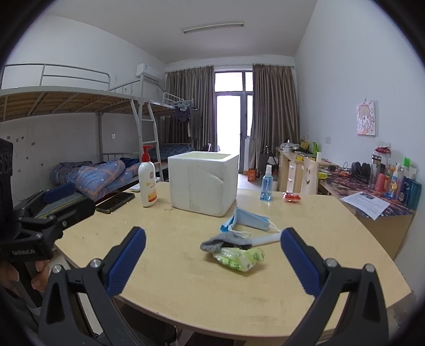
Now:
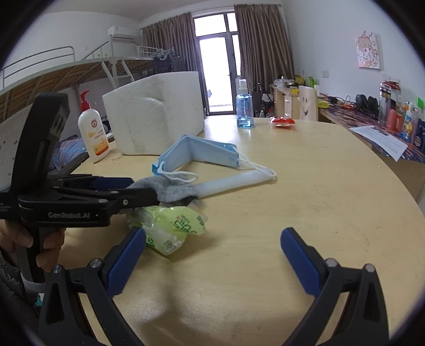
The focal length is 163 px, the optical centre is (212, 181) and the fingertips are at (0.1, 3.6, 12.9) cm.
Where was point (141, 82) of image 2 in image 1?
[210, 162]
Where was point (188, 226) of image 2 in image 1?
[258, 257]
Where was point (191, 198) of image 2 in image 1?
[248, 245]
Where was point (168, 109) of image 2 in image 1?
[224, 186]
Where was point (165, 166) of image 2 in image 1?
[232, 227]
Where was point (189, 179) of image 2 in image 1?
[245, 236]
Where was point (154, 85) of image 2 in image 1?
[220, 168]
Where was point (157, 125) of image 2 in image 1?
[215, 196]
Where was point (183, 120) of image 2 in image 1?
[229, 193]
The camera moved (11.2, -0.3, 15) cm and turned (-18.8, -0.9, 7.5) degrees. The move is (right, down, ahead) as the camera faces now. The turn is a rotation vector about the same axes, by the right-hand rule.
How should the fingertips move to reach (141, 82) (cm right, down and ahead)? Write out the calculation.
In image 1: (210, 162)
Lens distortion: too large to triangulate
Depth ≈ 23.0 cm
Right of the camera ≈ -12.6 cm
Down from the camera ≈ -17.4 cm
Offset = (right, down, depth) - fingertips = (-12.6, -17.4, 23.0) - (0.1, 3.6, 12.9) = (-12.7, -21.0, 10.1) cm
Would the fingertips close on that exact spot? no
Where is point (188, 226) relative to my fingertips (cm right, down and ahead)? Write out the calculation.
In image 1: (258, 257)
Lens distortion: too large to triangulate
Depth ≈ 12.6 cm
Right of the camera = (x - centre x) · depth / focal length = (188 - 212) · 12.6 / 163 = -1.9 cm
Down from the camera = (y - centre y) · depth / focal length = (226 - 181) · 12.6 / 163 = 3.5 cm
Offset = (right, down, depth) - fingertips = (-1.9, 3.5, 12.6) - (0.1, 3.6, 12.9) = (-2.0, -0.1, -0.3) cm
Would the fingertips close on that exact spot? maybe
